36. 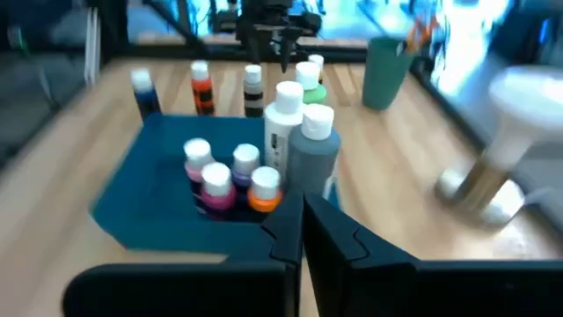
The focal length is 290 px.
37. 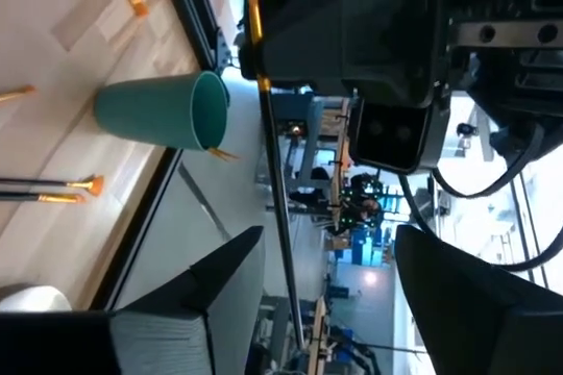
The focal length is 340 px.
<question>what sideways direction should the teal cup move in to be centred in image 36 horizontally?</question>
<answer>Left.</answer>
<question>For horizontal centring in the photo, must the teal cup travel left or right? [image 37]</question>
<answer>Right.</answer>
